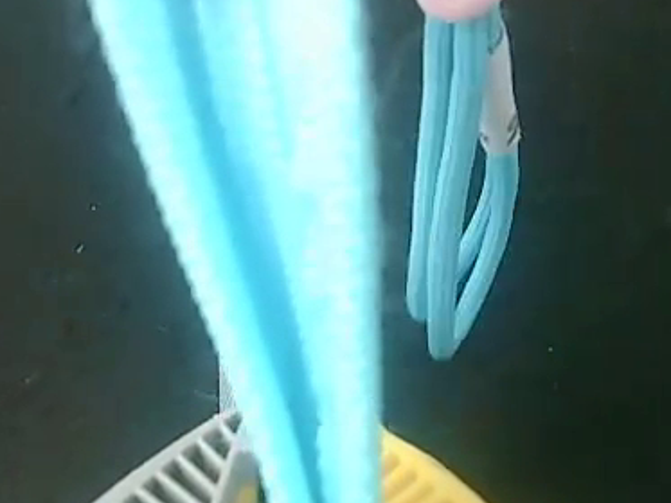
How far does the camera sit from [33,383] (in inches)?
13.17

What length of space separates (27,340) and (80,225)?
0.06 m

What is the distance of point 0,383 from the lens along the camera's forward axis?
33.9cm

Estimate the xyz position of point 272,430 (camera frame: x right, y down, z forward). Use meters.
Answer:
(-0.008, 0.022, 0.098)

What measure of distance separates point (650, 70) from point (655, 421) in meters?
0.14

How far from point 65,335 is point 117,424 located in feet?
0.17

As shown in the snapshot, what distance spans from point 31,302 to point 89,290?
2.8cm

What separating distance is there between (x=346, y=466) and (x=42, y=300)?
0.29m

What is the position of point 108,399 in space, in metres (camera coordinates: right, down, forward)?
(-0.088, 0.058, 0.319)

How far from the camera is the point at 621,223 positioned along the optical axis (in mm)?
288

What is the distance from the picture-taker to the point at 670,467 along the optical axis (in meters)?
0.24

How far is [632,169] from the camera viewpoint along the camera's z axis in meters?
0.30

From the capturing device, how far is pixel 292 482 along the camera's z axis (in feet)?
0.32

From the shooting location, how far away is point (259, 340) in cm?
9.8

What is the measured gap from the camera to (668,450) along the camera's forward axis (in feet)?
0.79

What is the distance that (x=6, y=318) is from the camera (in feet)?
1.17

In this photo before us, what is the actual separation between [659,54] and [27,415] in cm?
28.7

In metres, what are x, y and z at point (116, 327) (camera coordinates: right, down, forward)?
(-0.090, 0.031, 0.337)
